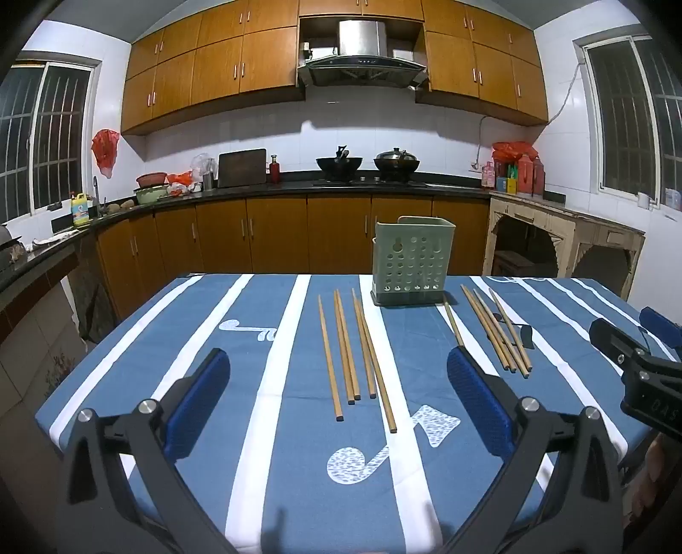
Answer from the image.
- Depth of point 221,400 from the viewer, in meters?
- 0.244 m
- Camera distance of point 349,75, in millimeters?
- 1474 mm
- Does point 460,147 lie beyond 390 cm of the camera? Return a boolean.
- false
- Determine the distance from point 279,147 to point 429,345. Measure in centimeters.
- 202.2 cm
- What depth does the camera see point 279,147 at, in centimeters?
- 188.8 cm
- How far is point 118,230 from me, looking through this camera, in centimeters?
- 115.9 cm
